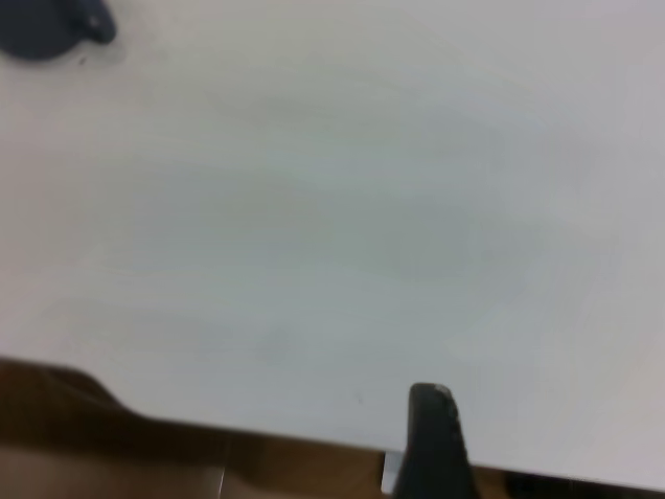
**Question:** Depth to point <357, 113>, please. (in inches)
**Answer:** Its depth is about 20.6 inches.

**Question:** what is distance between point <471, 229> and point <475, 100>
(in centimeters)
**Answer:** 11.6 centimeters

